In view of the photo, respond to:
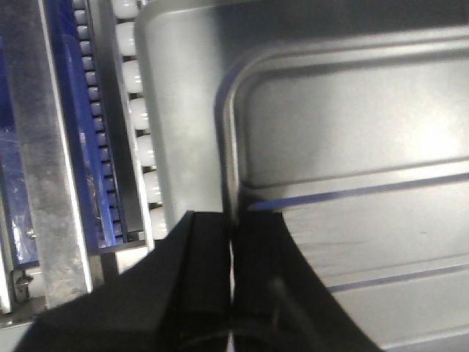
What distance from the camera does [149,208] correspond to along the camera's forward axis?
1.014ft

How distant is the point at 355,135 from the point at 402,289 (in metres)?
0.070

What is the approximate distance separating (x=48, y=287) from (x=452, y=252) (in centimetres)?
26.9

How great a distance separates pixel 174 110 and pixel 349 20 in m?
0.165

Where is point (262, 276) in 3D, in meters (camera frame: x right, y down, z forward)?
(0.008, 0.026, 0.081)

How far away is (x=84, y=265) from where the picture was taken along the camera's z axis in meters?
0.291

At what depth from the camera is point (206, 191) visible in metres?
0.298

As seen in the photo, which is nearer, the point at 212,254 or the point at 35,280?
the point at 212,254

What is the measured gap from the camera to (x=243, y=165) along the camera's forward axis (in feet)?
0.400

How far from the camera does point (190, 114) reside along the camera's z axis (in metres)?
0.306

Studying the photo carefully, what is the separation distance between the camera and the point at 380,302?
0.150 m

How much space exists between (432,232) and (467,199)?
19 mm

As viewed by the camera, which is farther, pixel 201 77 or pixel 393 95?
pixel 201 77

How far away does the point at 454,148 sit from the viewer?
135mm

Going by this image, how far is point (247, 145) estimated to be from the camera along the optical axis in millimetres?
122

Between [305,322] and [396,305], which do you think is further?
[396,305]

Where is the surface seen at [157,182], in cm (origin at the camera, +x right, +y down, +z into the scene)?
(-5.7, 1.9, 30.2)

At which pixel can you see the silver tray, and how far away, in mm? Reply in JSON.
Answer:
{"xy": [352, 147], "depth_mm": 130}
